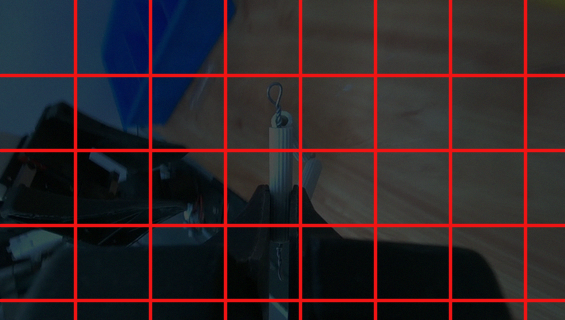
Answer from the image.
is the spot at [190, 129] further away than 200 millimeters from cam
Yes
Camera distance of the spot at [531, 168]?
214 millimeters
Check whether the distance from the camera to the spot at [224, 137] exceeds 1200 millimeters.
No
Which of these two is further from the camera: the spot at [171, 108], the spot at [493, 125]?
The spot at [171, 108]
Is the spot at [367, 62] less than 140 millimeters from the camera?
No
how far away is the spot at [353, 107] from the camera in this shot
312 millimeters
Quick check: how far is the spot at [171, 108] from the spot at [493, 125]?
547 millimeters
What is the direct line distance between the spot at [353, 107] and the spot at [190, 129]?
362 millimeters
